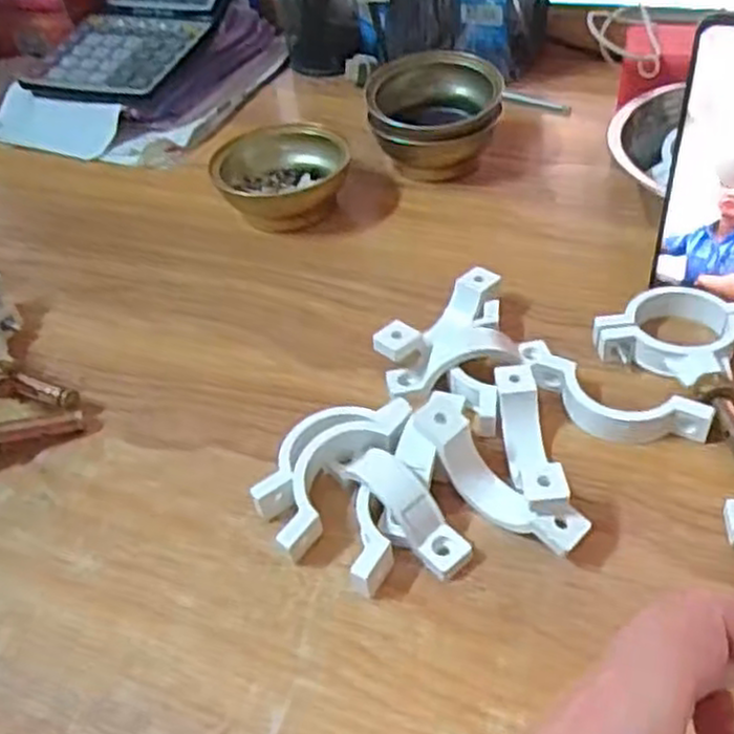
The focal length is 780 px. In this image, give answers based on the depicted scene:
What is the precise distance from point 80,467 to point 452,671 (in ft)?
0.723

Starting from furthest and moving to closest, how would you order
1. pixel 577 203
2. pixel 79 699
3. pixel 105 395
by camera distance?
pixel 577 203 > pixel 105 395 > pixel 79 699

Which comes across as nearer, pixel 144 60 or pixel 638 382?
pixel 638 382

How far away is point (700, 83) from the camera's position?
1.210 ft

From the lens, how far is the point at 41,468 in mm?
413

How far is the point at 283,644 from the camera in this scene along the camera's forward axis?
1.069 ft

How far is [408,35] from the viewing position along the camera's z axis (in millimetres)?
685

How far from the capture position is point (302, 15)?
29.18 inches

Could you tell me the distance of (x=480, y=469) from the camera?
361 millimetres

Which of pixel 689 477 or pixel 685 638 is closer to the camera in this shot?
pixel 685 638

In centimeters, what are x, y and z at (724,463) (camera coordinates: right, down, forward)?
(17.0, 4.6, 36.5)

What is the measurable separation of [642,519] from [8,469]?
31.8 cm

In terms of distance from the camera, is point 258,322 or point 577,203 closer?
point 258,322

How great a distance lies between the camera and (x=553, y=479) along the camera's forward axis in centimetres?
33.3

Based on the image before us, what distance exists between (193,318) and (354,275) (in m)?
0.106

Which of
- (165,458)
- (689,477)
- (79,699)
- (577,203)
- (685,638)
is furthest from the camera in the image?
(577,203)

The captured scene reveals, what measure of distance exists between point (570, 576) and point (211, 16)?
0.611m

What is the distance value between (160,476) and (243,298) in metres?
0.147

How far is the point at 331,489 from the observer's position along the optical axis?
377 mm

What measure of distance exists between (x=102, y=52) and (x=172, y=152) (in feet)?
0.472

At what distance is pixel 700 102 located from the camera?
1.229 feet

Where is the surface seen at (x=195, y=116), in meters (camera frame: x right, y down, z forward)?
(-0.148, -0.216, 0.675)

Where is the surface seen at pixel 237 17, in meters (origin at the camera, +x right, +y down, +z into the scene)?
(-0.126, -0.342, 0.760)
